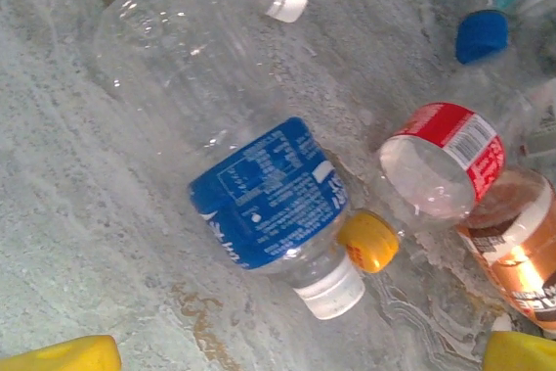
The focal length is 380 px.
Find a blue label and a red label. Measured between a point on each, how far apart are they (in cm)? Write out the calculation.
Blue label: at (269, 196), depth ≈ 15.3 cm
Red label: at (436, 124), depth ≈ 20.2 cm
Difference in the image plane ≈ 9.4 cm
Depth difference = 20.2 − 15.3 = 4.9 cm
Straight-line distance = √(difference in the image plane² + depth difference²) = √(9.4² + 4.9²) = 10.6 cm
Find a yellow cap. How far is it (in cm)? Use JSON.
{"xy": [367, 242], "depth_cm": 19.1}
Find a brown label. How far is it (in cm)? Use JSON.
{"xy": [528, 245], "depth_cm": 21.0}
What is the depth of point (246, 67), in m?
0.219
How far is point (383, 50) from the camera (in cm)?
25.4
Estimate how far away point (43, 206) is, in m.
0.177
